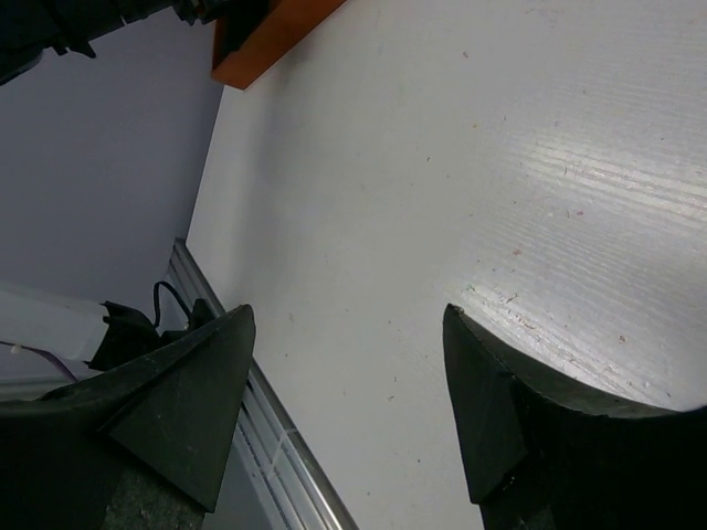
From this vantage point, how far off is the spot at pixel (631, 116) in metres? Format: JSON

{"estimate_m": 0.213}

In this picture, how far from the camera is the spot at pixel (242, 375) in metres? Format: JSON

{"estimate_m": 0.134}

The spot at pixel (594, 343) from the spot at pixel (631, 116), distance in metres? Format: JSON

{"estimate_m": 0.115}

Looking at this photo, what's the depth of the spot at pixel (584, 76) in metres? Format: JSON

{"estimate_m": 0.234}

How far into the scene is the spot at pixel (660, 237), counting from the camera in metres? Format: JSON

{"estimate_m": 0.198}

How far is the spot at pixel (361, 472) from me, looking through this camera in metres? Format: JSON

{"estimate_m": 0.343}

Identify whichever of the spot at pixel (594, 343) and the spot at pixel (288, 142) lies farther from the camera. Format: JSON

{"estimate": "spot at pixel (288, 142)"}

